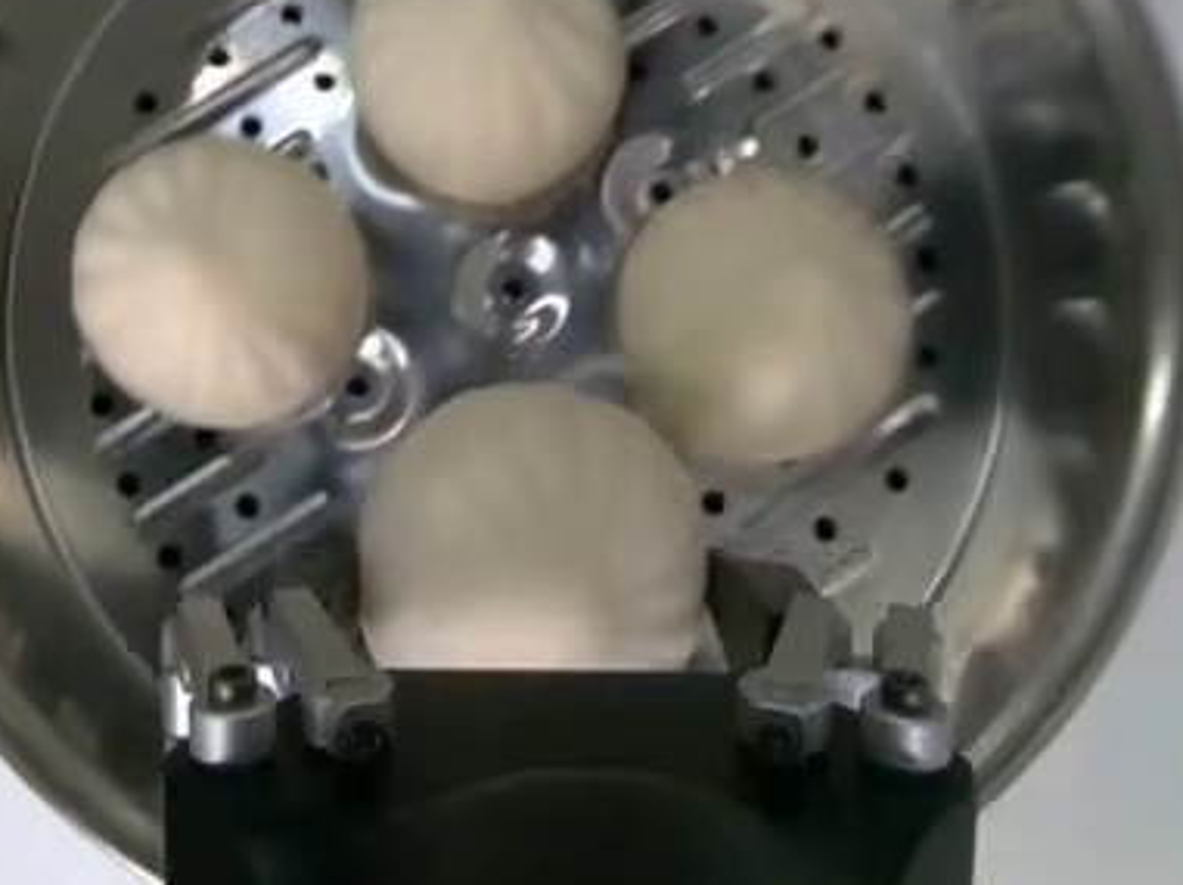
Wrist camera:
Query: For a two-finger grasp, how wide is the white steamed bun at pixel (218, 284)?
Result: 0.072 metres.
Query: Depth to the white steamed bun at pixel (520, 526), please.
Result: 0.187 metres.
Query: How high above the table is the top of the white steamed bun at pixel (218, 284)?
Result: 0.201 metres.
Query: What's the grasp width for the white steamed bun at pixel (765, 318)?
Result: 0.072 metres.
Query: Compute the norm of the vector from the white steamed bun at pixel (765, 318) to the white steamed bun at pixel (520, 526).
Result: 0.092 metres.
